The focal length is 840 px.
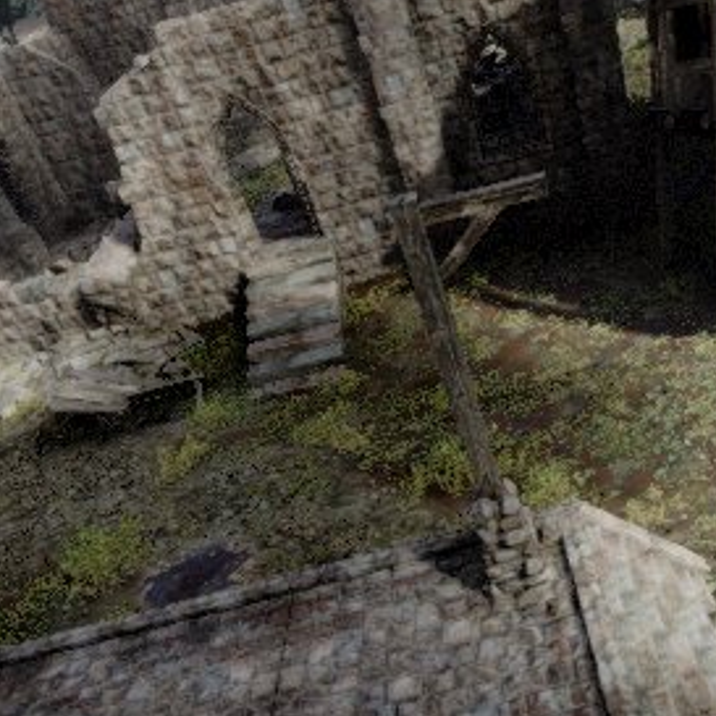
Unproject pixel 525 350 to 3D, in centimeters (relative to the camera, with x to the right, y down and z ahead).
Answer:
(409, -15, 1986)

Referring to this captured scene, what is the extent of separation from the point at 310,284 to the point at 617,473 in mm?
11999

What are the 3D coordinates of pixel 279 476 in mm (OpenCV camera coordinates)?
(-1438, 2450, 17448)

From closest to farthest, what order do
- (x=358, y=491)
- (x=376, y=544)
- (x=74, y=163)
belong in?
(x=376, y=544) < (x=358, y=491) < (x=74, y=163)

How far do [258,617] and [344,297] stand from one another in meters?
14.1

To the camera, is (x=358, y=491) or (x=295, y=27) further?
(x=295, y=27)

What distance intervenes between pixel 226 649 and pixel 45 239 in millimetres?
25237

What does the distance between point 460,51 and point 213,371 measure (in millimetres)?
10349

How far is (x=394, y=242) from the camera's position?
24553mm

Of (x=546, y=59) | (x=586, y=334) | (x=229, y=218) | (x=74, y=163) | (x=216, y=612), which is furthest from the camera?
(x=74, y=163)

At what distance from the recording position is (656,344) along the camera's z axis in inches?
702

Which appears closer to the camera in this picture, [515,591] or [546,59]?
[515,591]

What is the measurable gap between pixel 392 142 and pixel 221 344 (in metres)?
7.13

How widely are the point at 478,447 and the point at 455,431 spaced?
747 cm

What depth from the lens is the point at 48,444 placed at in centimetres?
2221

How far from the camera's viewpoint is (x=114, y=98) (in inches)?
927

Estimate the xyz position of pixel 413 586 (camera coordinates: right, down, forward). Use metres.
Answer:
(0.74, 2.96, 10.65)

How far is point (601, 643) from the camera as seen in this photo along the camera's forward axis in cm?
852

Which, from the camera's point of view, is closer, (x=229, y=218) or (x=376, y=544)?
(x=376, y=544)

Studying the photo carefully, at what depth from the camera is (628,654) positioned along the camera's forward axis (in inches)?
336

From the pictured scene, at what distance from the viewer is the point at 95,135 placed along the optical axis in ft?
112

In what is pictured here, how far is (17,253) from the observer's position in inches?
1198

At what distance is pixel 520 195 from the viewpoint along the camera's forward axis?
8147 millimetres
